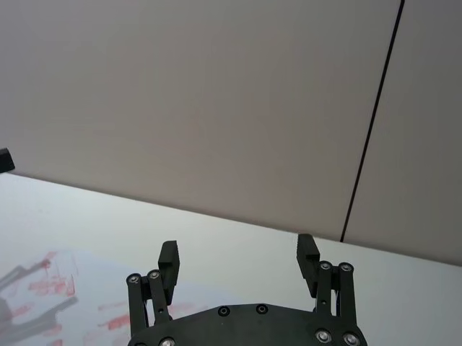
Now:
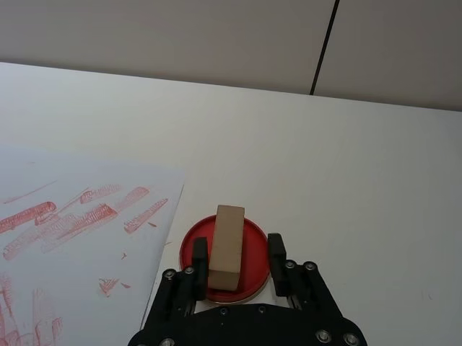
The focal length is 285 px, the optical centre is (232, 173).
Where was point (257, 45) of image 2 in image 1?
[294, 198]
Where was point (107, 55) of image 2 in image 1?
[182, 191]
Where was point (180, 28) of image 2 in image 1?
[238, 181]
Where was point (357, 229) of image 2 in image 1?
out of view
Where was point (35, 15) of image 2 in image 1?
[141, 163]
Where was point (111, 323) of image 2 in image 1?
out of view
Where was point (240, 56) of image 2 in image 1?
[281, 204]
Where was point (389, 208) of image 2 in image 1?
out of view
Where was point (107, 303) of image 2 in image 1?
out of view
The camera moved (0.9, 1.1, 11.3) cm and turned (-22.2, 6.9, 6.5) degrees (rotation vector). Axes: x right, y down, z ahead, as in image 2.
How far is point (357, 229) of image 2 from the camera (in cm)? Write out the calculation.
In image 1: out of view, so can't triangulate
Depth ≈ 25.3 cm
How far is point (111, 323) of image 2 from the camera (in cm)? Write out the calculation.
In image 1: out of view, so can't triangulate
Depth ≈ 19.1 cm
